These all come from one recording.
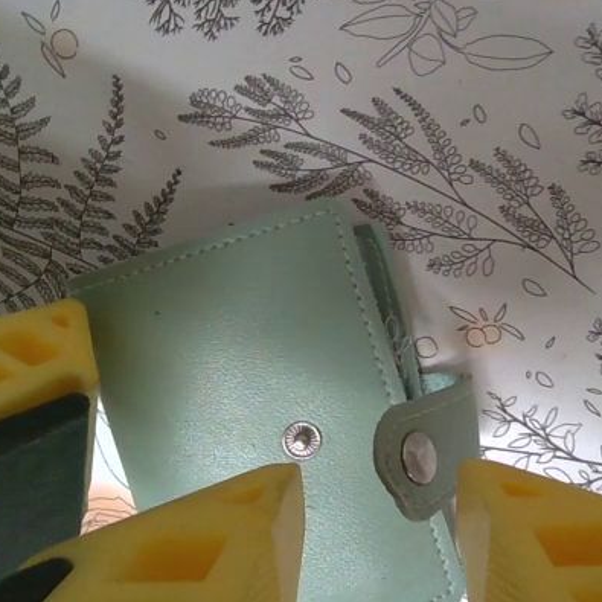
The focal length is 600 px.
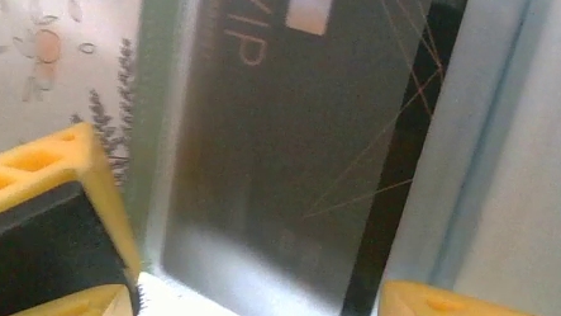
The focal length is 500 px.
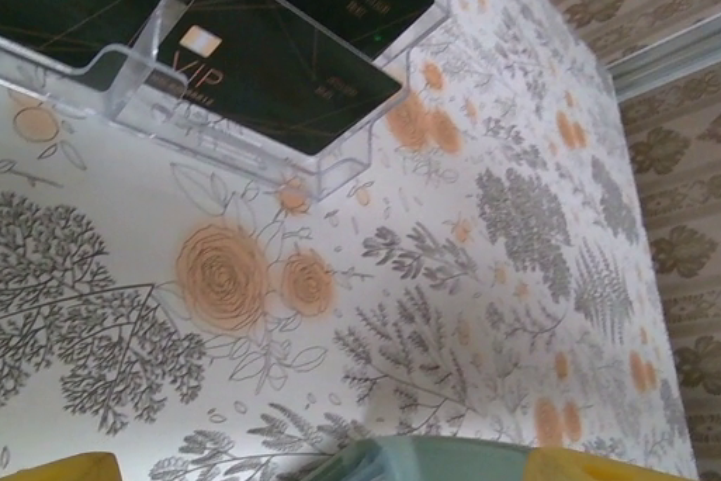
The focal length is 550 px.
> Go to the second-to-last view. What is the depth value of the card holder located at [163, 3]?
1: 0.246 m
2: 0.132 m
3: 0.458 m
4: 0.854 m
2
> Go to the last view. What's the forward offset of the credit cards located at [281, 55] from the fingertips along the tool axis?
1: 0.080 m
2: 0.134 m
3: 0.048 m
2
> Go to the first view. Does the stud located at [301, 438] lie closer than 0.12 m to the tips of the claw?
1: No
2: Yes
2
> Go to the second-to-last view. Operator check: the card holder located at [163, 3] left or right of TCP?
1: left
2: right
1
